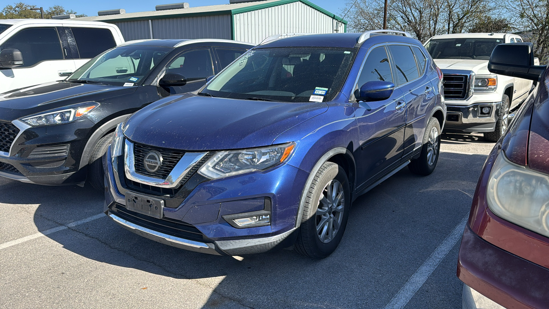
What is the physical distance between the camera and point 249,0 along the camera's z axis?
85.8ft

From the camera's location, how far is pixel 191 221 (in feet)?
9.30

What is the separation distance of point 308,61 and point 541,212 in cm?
276

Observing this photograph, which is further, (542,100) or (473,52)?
(473,52)

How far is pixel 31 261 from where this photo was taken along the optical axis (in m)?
3.36

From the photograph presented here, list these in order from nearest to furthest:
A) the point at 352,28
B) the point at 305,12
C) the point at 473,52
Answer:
the point at 473,52 → the point at 305,12 → the point at 352,28

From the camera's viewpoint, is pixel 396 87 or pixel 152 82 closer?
pixel 396 87

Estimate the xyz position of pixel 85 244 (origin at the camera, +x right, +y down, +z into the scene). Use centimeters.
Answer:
(-164, 78, 365)

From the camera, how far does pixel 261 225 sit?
2840mm

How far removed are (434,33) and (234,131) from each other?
2734cm

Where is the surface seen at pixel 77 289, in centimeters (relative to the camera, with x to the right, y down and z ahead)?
(-139, 95, 296)

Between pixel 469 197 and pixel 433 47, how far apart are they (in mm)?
5542

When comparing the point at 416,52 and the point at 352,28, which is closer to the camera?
the point at 416,52

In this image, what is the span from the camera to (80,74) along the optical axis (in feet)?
18.9

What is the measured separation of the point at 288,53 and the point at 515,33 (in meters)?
20.3

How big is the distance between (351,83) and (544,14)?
19698 millimetres

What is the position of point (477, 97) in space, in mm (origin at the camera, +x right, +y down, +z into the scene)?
(3489, -984, 7219)

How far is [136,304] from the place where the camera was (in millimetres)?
2795

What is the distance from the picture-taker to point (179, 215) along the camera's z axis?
285 cm

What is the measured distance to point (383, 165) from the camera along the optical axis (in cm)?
420

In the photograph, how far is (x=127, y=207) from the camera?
10.2ft

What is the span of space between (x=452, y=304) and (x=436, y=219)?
1.55 meters

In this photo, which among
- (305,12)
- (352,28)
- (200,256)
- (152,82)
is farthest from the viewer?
(352,28)
